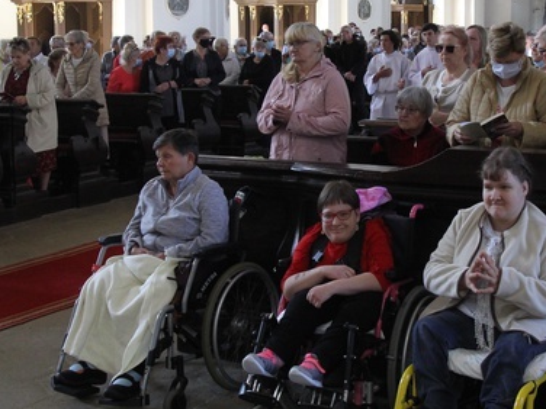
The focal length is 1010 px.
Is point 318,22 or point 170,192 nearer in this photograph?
point 170,192

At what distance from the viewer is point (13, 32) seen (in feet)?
60.3

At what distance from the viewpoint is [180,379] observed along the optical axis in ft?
14.9

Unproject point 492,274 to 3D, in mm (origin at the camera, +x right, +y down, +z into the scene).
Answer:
(809, 260, 3683)

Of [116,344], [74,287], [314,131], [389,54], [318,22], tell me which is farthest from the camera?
[318,22]

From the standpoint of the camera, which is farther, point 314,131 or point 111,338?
point 314,131

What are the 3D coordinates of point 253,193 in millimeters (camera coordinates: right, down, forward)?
(-100, -57, 5225)

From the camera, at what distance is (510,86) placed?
484 centimetres

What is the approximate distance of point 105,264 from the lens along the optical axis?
191 inches

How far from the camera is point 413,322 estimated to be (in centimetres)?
390

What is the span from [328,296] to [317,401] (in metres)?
0.41

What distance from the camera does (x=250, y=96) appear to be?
12633 mm

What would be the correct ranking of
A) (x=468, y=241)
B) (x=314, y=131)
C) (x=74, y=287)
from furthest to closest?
(x=74, y=287), (x=314, y=131), (x=468, y=241)

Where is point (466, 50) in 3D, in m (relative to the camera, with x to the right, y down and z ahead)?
(1.20, -0.96, 6.16)

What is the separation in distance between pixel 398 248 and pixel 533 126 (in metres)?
0.95

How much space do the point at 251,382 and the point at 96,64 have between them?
657cm

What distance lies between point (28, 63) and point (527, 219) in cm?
638

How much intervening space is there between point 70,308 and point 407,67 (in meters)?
5.54

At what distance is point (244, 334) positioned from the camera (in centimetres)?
490

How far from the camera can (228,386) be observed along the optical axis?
4.64m

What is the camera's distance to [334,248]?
172 inches

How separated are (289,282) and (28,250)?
13.4ft
